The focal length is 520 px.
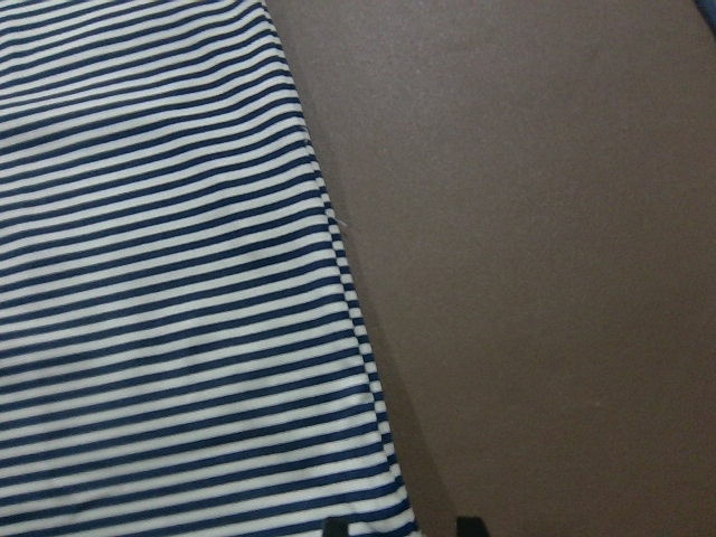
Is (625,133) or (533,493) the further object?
(625,133)

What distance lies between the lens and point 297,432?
0.560 ft

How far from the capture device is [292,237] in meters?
0.185

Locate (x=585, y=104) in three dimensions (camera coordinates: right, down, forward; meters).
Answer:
(0.083, -0.060, 0.190)

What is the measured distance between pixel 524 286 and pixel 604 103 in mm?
76

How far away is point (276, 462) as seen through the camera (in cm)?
16.9

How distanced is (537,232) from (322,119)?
90 mm

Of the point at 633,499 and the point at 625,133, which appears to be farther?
the point at 625,133

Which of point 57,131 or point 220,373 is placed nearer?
point 220,373

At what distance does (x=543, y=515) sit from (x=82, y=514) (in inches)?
5.91

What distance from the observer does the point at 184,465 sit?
172mm

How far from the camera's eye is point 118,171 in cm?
20.0

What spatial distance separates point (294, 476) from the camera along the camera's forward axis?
16.8cm

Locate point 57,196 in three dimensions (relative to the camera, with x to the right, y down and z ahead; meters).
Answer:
(-0.117, -0.027, 0.200)

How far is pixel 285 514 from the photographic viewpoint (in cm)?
16.6

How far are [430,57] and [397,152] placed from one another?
4.1 cm

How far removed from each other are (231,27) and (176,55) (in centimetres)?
2.5

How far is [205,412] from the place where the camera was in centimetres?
17.6

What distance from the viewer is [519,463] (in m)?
0.165

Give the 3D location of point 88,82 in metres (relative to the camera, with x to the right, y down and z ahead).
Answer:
(-0.110, -0.075, 0.211)

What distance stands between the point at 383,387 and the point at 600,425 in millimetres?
70

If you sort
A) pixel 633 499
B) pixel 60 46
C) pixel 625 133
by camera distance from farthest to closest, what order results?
pixel 60 46, pixel 625 133, pixel 633 499

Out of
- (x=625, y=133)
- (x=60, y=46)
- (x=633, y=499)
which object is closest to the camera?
(x=633, y=499)
